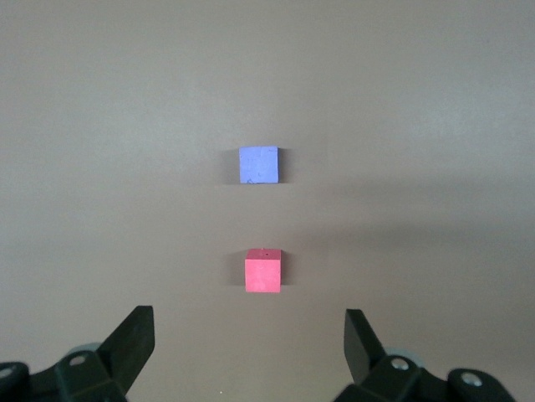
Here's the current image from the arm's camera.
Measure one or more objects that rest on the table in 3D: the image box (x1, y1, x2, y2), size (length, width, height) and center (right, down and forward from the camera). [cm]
1. pink cube: [245, 249, 282, 292]; [6.7, 6.1, 5.7]; [-0.6, 12.0, 58.1] cm

